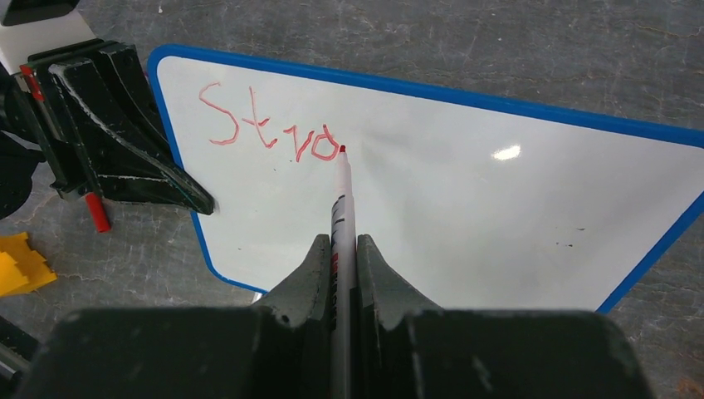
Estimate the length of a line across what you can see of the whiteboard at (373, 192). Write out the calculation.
Actual span: about 29.9 cm
Edge pixels: (176, 161), (674, 240)
Span in pixels = sqrt((674 - 176)^2 + (240 - 161)^2) = 504 px
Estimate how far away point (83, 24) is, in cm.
23.1
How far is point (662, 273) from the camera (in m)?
0.30
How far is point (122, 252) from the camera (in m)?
0.37
